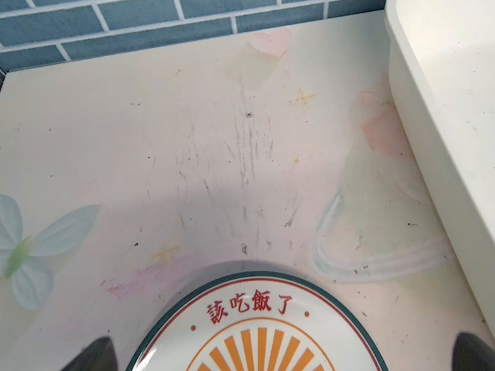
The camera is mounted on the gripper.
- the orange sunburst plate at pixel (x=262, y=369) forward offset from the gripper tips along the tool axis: 8.8 cm
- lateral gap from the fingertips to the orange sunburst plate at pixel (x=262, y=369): Left: 1.2 cm
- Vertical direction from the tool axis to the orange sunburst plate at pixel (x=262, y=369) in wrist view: Down
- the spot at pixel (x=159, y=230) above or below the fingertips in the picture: Above
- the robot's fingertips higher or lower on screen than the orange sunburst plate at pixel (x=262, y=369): Higher
